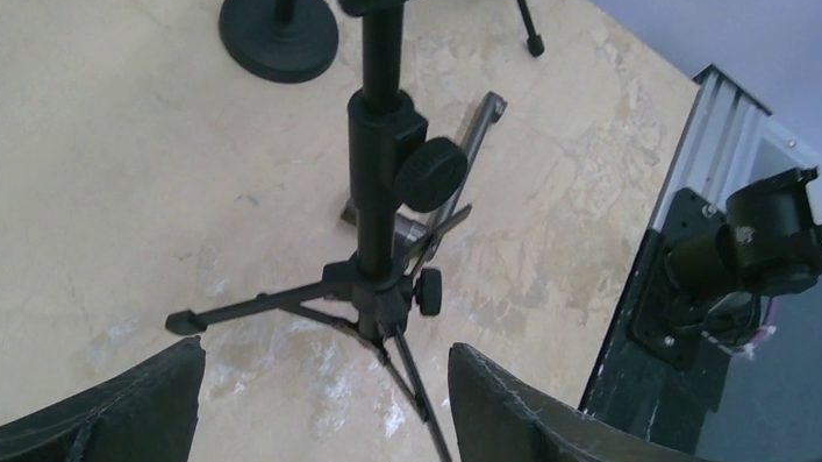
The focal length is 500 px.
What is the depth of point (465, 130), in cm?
49.1
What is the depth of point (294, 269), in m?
0.401
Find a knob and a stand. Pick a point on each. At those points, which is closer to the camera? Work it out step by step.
Knob: pixel (433, 172), depth ≈ 13.3 cm
Stand: pixel (278, 33), depth ≈ 44.5 cm
Depths: 13.3 < 44.5
Closer: knob
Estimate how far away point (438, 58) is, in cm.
50.9
